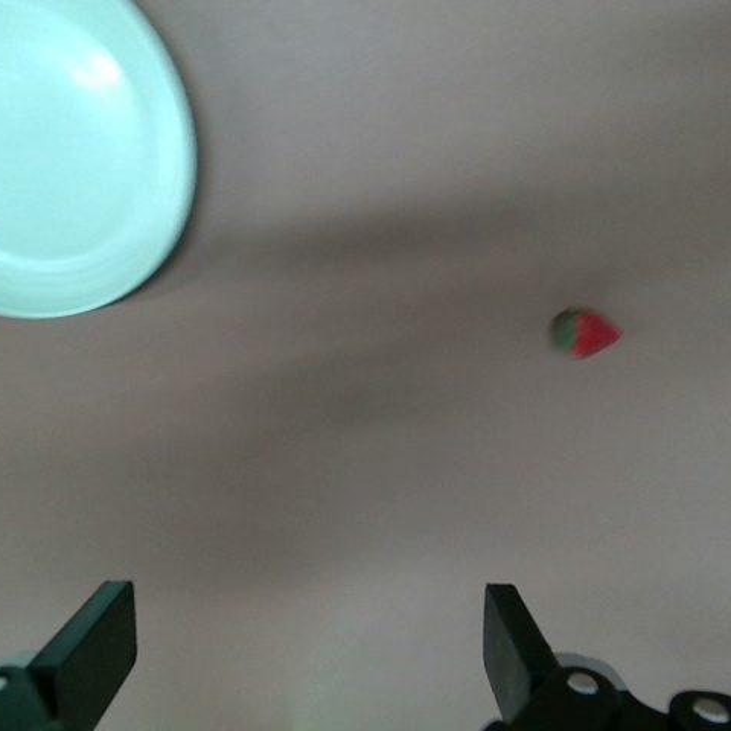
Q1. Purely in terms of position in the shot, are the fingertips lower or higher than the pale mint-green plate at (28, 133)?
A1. lower

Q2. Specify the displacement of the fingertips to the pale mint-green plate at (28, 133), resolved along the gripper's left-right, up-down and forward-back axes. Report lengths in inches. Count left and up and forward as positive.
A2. [6.8, 7.2, 7.3]

